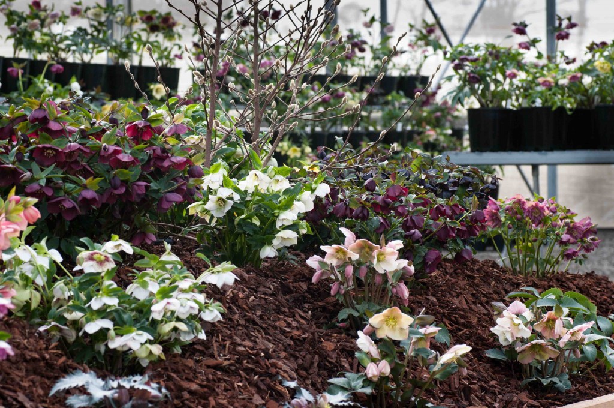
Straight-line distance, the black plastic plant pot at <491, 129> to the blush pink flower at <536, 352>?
6.7 feet
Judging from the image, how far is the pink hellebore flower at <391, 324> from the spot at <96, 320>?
1.7 feet
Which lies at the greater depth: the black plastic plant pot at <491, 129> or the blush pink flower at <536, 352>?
The black plastic plant pot
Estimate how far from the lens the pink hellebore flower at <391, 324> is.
6.0 feet
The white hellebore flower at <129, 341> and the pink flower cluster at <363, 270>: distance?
1.6 feet
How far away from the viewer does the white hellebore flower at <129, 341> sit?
5.5 feet
